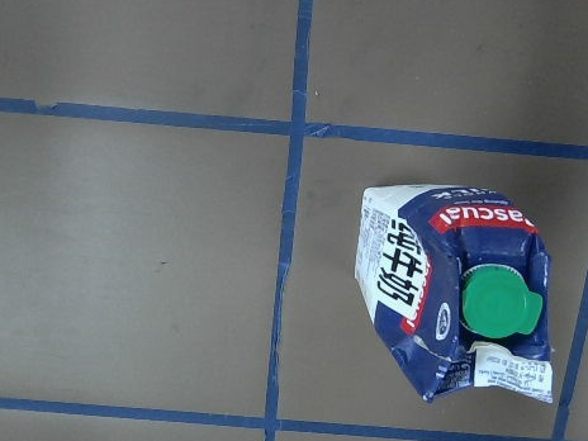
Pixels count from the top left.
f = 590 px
How far does the point at (x=127, y=385) lie from the point of view of this shot, in metres? Leave out the unit.
0.472
Estimate the camera's range to the point at (x=170, y=0). [metres] Leave out the unit.
0.418
what's the gap in depth from the point at (x=450, y=198) to the point at (x=336, y=331)
[metres] Leave out the unit.
0.160
How far back from the lens is the point at (x=22, y=402), in metres? Leave out the unit.
0.476
What's the depth of the point at (x=183, y=426) in this frame, in metres? Leave out the unit.
0.479
At what distance from the camera does the point at (x=532, y=427) appear, in metres? Leave out the unit.
0.478
